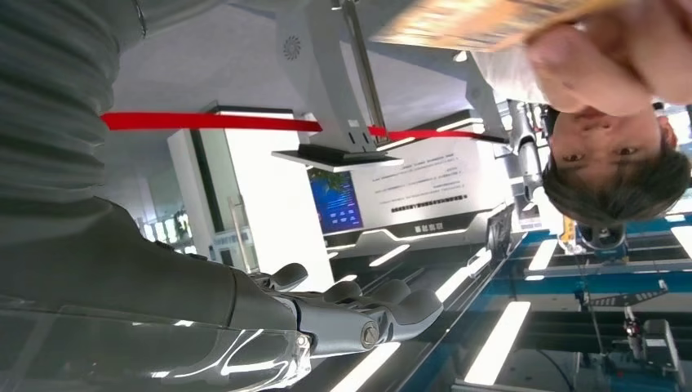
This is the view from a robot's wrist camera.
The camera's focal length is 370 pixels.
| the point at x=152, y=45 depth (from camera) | 220.6 cm |
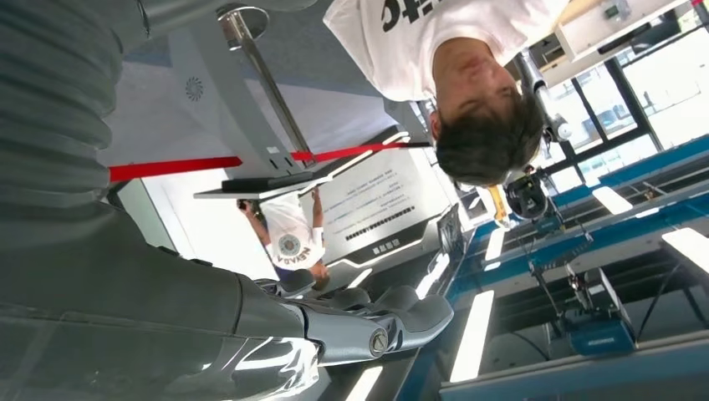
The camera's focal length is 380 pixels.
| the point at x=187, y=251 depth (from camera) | 333.4 cm |
